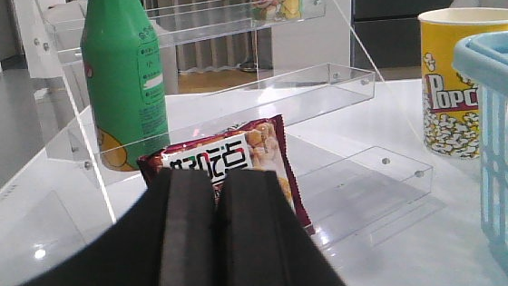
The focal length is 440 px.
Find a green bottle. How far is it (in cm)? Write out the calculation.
Position in the image: (119, 65)
Edge pixels: (81, 50), (159, 41)
Apparent size = sqrt((159 - 81)^2 + (50 - 41)^2) = 79 px
Real size ≈ 6.5 cm
Depth = focal length * real size / apparent size = 440 * 6.5 / 79 = 36.2 cm
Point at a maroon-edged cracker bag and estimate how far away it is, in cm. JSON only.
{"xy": [236, 161], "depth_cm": 38.6}
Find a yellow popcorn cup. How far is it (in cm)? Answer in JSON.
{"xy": [454, 83], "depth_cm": 54.5}
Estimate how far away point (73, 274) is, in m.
0.069
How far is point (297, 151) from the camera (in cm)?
64.4
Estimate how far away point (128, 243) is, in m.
0.080
